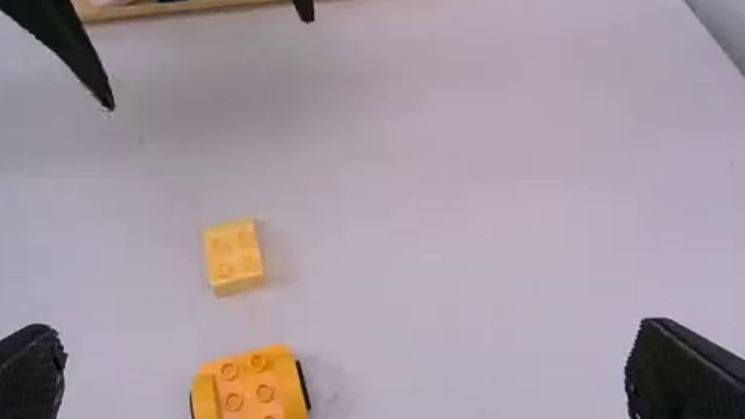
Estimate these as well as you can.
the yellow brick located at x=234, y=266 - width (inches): 1.2
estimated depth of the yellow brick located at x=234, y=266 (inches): 14.0
